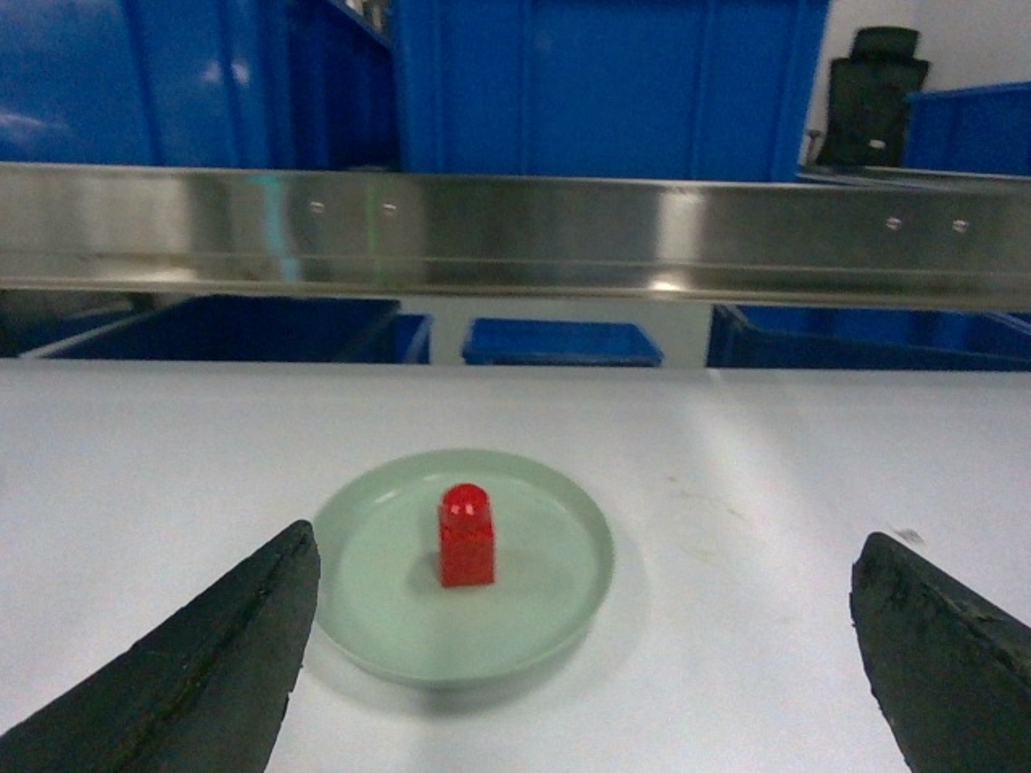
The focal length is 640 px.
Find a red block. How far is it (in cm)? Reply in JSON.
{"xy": [464, 537], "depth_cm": 34.1}
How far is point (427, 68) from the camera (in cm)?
46.8
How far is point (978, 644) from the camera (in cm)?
7.3
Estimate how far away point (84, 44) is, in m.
0.461
